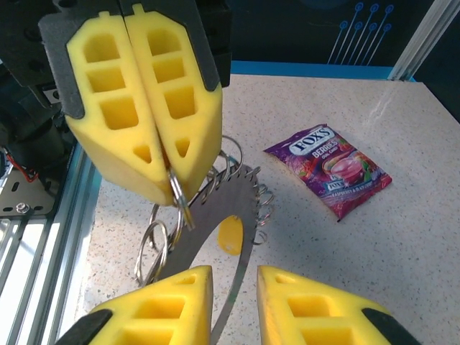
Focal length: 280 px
the sweet packet at (338, 172) len ... 16.1 centimetres
